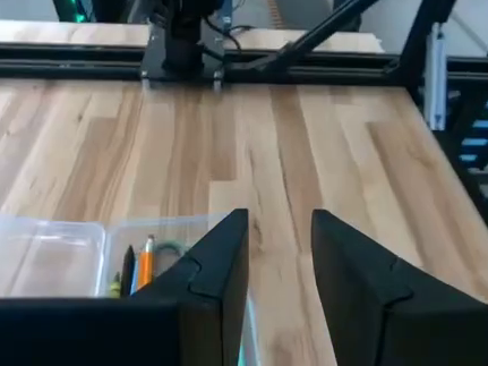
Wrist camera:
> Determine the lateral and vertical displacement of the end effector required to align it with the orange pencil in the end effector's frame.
Left: 4.4 in / down: 5.8 in
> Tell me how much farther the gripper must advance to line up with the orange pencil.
Approx. 8.2 in
